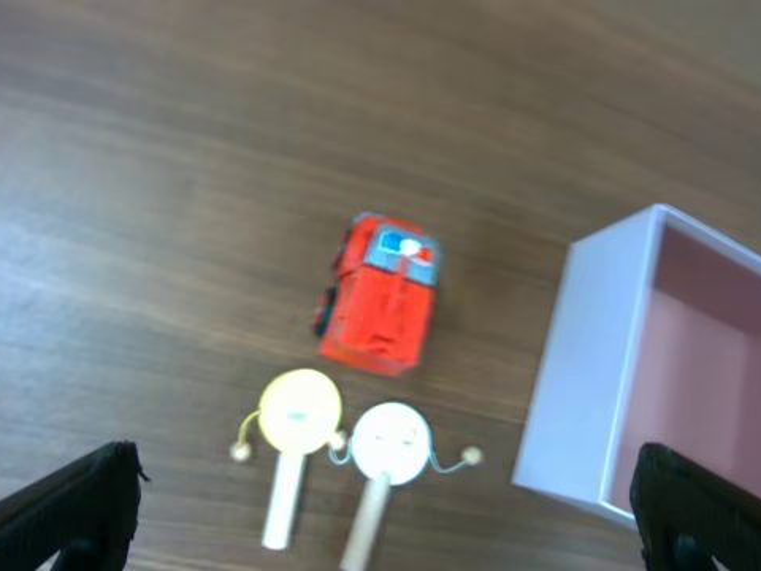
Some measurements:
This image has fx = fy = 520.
Operator: distance from camera to the red-orange toy fire truck? Use cm.
Robot: 27.7cm, roughly.
Operator: Tell me the sideways offset of the red-orange toy fire truck relative to the end effector. Use cm.
Robot: I'd say 0.8cm left.
